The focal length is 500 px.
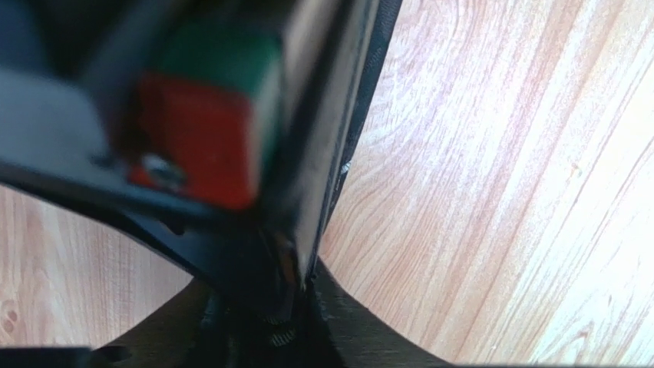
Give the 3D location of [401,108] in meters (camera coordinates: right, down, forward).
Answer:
(0.019, -0.020, 0.134)

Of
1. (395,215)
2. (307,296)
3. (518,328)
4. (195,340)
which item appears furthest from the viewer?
(518,328)

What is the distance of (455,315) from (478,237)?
0.030 metres

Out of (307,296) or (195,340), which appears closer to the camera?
(195,340)

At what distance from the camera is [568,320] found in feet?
0.557

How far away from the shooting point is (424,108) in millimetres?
135

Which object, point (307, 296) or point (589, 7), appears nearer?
point (307, 296)

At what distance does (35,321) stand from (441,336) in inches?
5.37

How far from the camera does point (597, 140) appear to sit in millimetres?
143

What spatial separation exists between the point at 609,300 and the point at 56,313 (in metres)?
0.179

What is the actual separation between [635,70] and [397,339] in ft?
0.323

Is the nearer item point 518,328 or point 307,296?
point 307,296

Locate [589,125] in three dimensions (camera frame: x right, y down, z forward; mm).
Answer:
(69, -15, 141)

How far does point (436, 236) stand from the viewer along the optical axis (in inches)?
5.99

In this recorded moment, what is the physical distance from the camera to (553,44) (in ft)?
0.428

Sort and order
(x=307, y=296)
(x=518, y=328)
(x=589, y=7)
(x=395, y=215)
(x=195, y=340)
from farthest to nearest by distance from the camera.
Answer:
1. (x=518, y=328)
2. (x=395, y=215)
3. (x=589, y=7)
4. (x=307, y=296)
5. (x=195, y=340)

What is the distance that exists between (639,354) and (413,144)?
113 mm

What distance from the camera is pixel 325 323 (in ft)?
0.295

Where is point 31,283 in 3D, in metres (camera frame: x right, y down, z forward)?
(-0.095, 0.032, 0.150)

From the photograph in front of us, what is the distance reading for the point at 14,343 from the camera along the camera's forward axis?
160mm

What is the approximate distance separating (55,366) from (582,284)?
0.543 feet

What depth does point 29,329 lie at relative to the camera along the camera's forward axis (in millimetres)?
157

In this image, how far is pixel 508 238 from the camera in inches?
6.08
